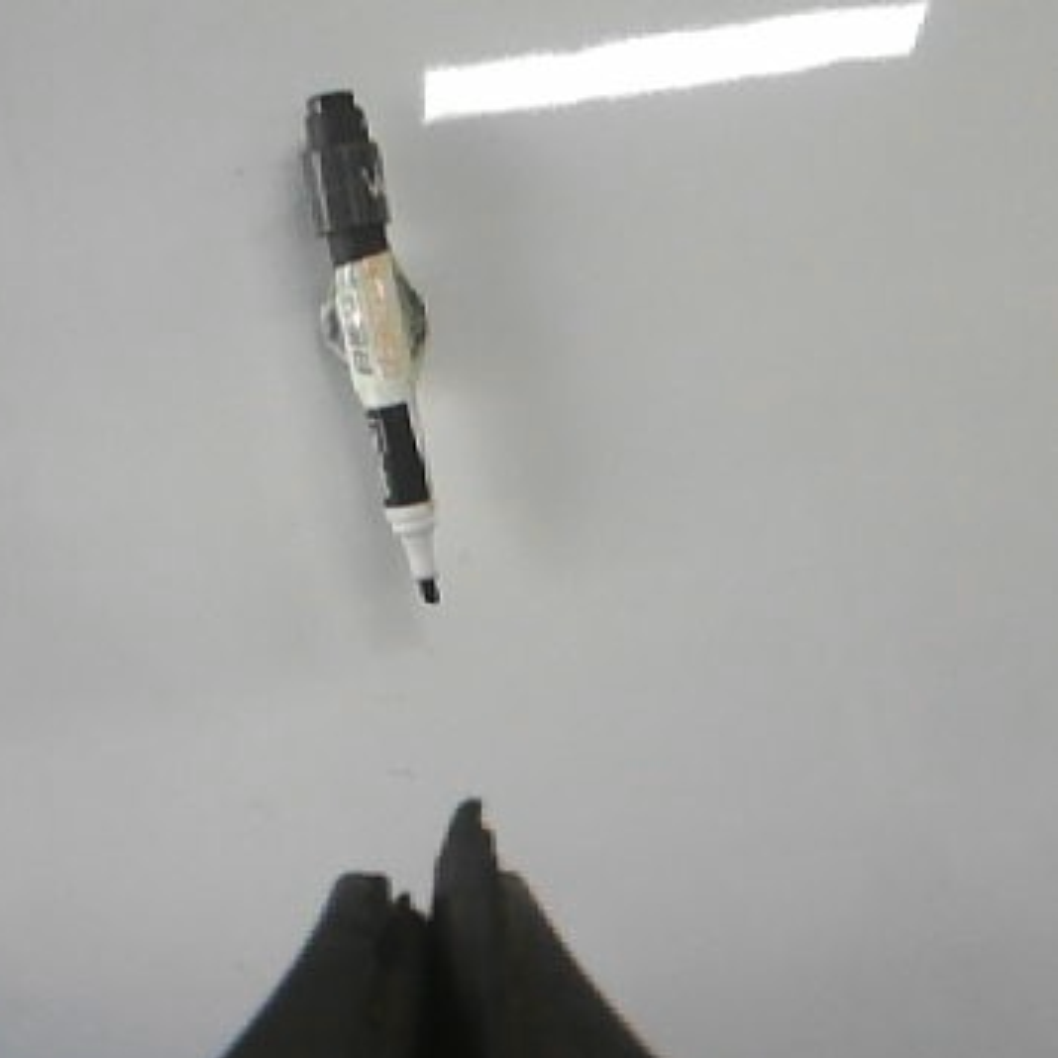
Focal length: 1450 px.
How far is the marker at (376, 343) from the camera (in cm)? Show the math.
True size ≈ 12.2 cm
Opposite edges: (344, 94), (404, 550)
Size in the image = √((404 − 344)² + (550 − 94)²) = 460 px
Depth = focal length × true size ÷ size in the image = 1450 × 12.2 ÷ 460 = 38.5 cm
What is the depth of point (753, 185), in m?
0.411
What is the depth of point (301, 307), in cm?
41.5
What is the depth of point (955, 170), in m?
0.412
